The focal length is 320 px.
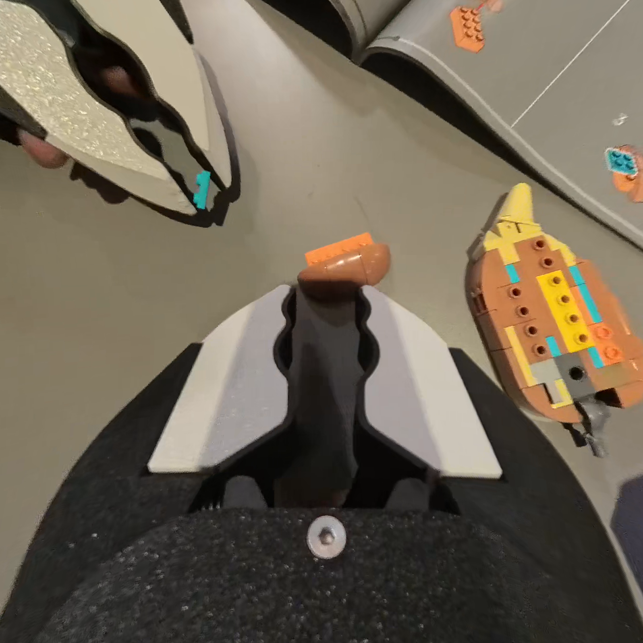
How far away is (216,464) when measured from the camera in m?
0.065

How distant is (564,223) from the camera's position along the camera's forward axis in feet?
0.486

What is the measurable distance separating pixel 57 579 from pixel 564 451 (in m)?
0.165

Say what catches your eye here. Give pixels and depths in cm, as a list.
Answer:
- small sub-assembly [344,264]: 14.5 cm

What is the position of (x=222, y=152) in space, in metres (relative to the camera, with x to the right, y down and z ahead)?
(-0.046, -0.079, 0.149)

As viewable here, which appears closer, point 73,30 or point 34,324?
point 73,30

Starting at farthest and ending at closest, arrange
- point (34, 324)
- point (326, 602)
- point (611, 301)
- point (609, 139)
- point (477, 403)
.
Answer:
point (34, 324) > point (609, 139) > point (611, 301) > point (477, 403) > point (326, 602)

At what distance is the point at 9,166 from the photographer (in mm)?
199

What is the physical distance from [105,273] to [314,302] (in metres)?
0.117

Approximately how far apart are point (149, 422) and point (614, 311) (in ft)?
0.534

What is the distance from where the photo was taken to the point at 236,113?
182mm

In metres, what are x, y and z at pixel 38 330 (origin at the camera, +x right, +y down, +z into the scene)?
(-0.154, 0.004, 0.179)

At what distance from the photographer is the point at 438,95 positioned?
0.544 feet

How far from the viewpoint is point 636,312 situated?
0.455 feet

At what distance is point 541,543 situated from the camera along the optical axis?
5.4 centimetres

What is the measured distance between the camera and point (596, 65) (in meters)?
0.147

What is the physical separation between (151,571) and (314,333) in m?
0.116

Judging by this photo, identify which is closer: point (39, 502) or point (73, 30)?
point (73, 30)
